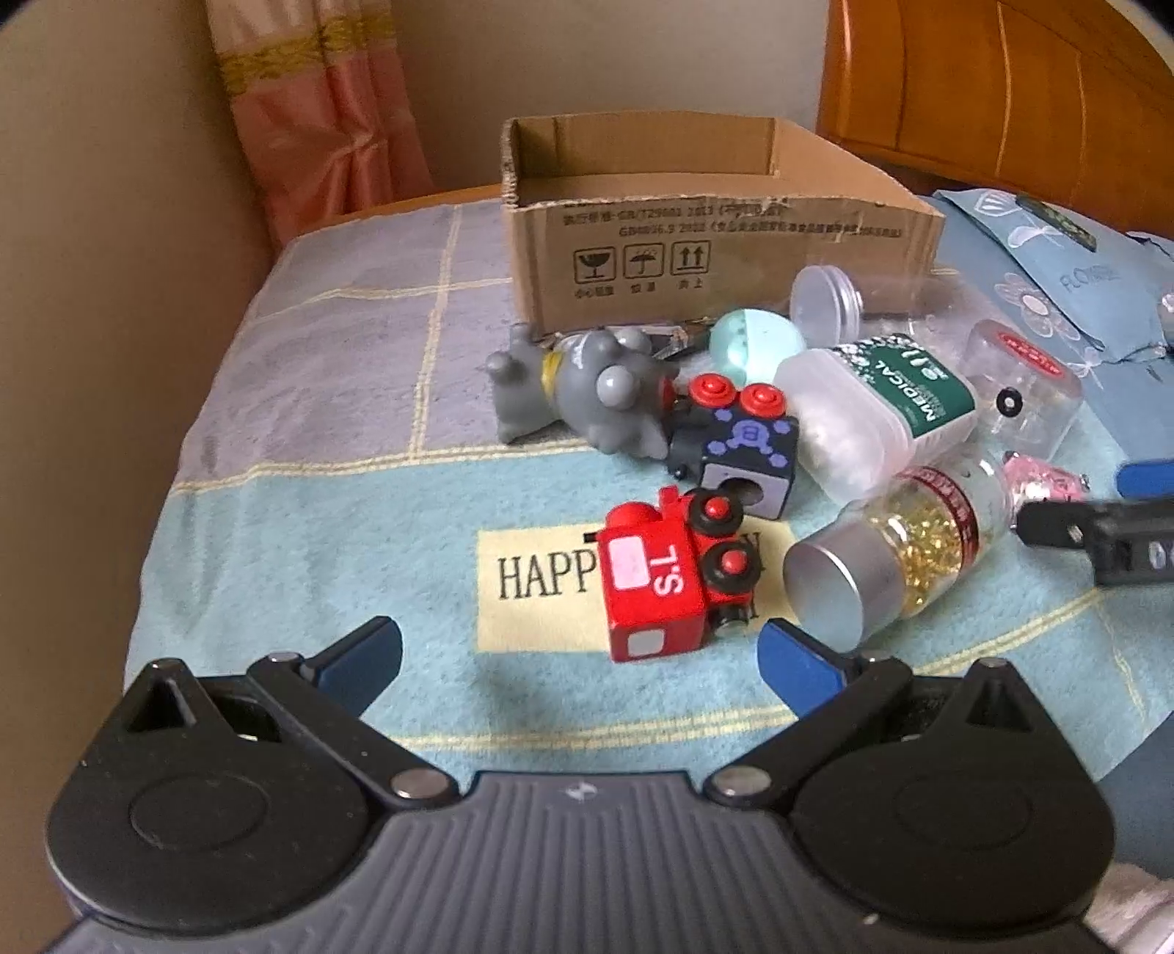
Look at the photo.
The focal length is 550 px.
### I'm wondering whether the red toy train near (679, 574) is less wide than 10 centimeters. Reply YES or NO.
YES

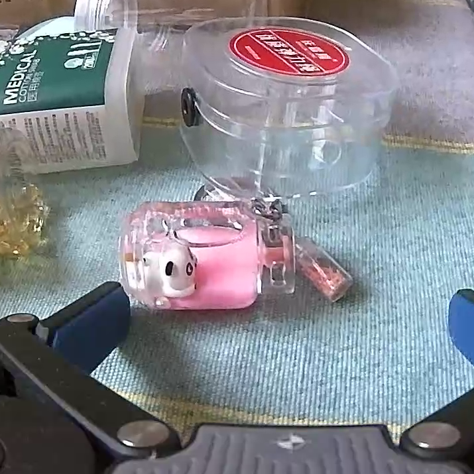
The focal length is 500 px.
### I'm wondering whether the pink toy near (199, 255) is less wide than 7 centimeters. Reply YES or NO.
YES

